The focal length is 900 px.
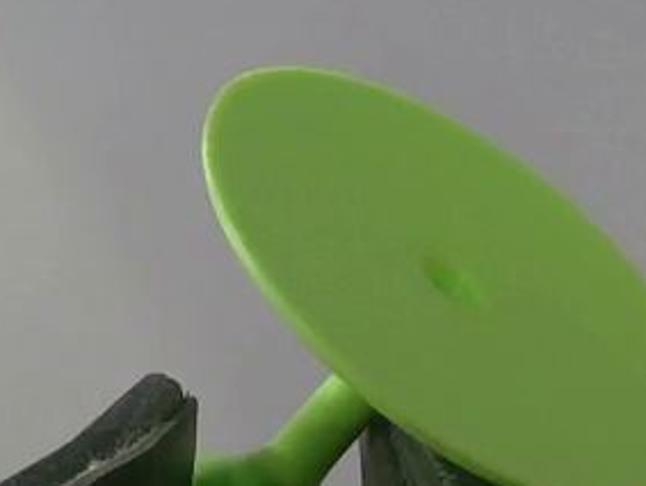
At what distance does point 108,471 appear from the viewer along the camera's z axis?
0.318 ft

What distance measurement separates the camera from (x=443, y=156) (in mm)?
133

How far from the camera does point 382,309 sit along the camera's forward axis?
4.09 inches

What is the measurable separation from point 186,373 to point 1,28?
270mm

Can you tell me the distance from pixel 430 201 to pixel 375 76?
21.18 inches

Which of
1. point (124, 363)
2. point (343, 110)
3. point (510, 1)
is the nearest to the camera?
point (343, 110)

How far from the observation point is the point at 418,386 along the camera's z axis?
0.096 m

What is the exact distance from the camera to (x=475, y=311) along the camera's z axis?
0.106m

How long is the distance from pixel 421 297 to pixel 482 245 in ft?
0.049

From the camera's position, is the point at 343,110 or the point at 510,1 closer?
the point at 343,110

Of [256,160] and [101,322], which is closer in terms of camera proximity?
[256,160]

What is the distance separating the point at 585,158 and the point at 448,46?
0.130 meters

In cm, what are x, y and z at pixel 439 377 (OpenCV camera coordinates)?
(1.3, 1.5, 9.7)

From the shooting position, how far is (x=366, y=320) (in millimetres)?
102

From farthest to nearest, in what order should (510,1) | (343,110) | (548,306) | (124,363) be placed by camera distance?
(510,1), (124,363), (343,110), (548,306)

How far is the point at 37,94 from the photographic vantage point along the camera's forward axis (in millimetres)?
616

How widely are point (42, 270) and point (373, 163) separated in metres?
0.523

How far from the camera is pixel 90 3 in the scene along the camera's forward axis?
624mm

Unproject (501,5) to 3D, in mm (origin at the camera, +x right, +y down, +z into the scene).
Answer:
(129, -172, 664)

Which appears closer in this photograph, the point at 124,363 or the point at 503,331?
the point at 503,331

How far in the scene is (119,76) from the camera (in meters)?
0.623

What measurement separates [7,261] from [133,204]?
0.309ft

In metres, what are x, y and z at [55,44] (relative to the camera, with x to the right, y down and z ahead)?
(-0.185, -0.137, 0.619)
